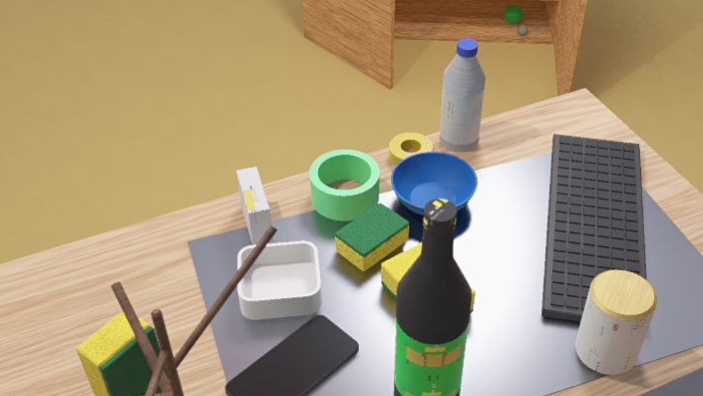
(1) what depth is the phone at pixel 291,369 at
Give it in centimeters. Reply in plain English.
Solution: 100.8 centimeters.
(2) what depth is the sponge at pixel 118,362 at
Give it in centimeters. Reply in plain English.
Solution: 77.9 centimeters.
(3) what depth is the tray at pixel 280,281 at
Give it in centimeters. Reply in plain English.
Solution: 111.6 centimeters.
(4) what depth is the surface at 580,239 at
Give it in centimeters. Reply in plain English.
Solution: 114.2 centimeters.
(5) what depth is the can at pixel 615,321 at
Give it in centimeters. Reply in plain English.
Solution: 93.5 centimeters.
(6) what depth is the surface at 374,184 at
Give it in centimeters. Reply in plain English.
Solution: 118.4 centimeters.
